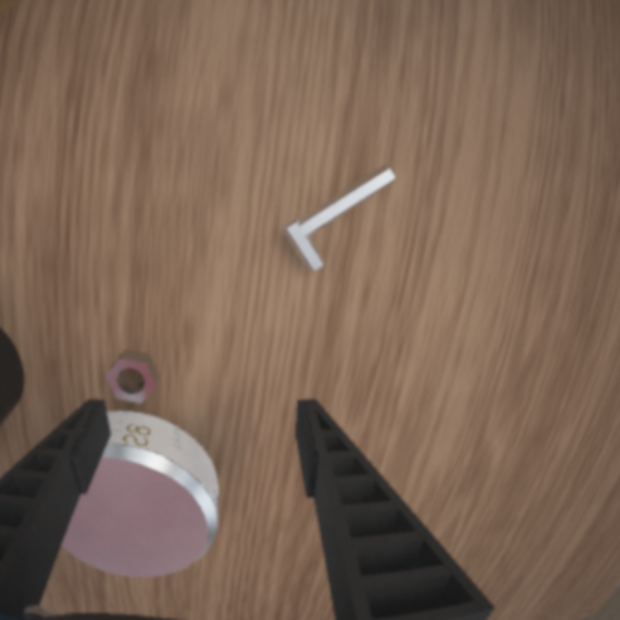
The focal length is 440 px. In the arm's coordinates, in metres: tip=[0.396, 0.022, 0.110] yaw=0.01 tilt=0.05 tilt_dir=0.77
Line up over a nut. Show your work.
Nut: at (127, 386)
Spot straight below the gripper: (205, 362)
Offset right in the image ≈ -0.034 m
Offset up in the image ≈ -0.009 m
Image right, in the arm's axes = (cos(yaw), sin(yaw)) = (cos(0.01), sin(0.01)) = (1.000, 0.010)
Image up, in the arm's axes = (-sin(yaw), cos(yaw)) = (-0.010, 1.000)
Move = offset right · image right + offset up · image up = -0.034 · (1.000, 0.010) + (-0.009) · (-0.010, 1.000) = (-0.034, -0.009) m
Target = tip + move = (0.396, 0.022) + (-0.034, -0.009) = (0.362, 0.013) m
Distance to move = √((-0.034)² + (-0.009)²) = 0.035 m
Already lined up (within 0.02 m)? 0.035 ≥ 0.02, so no
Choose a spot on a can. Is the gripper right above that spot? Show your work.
Can: at (145, 501)
Spot straight below the gripper: (205, 362)
Offset right in the image ≈ -0.026 m
Offset up in the image ≈ -0.049 m
Image right, in the arm's axes = (cos(yaw), sin(yaw)) = (cos(0.01), sin(0.01)) = (1.000, 0.010)
Image up, in the arm's axes = (-sin(yaw), cos(yaw)) = (-0.010, 1.000)
Move = offset right · image right + offset up · image up = -0.026 · (1.000, 0.010) + (-0.049) · (-0.010, 1.000) = (-0.026, -0.049) m
Target = tip + move = (0.396, 0.022) + (-0.026, -0.049) = (0.370, -0.027) m
Distance to move = √((-0.026)² + (-0.049)²) = 0.055 m
Lined up (within 0.02 m)? 0.055 ≥ 0.02, so no
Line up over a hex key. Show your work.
Hex key: at (332, 211)
Spot straight below the gripper: (205, 362)
Offset right in the image ≈ 0.052 m
Offset up in the image ≈ 0.064 m
Image right, in the arm's axes = (cos(yaw), sin(yaw)) = (cos(0.01), sin(0.01)) = (1.000, 0.010)
Image up, in the arm's axes = (-sin(yaw), cos(yaw)) = (-0.010, 1.000)
Move = offset right · image right + offset up · image up = 0.052 · (1.000, 0.010) + 0.064 · (-0.010, 1.000) = (0.051, 0.065) m
Target = tip + move = (0.396, 0.022) + (0.051, 0.065) = (0.447, 0.087) m
Distance to move = √(0.051² + 0.065²) = 0.083 m
Already lined up (within 0.02 m)? 0.083 ≥ 0.02, so no
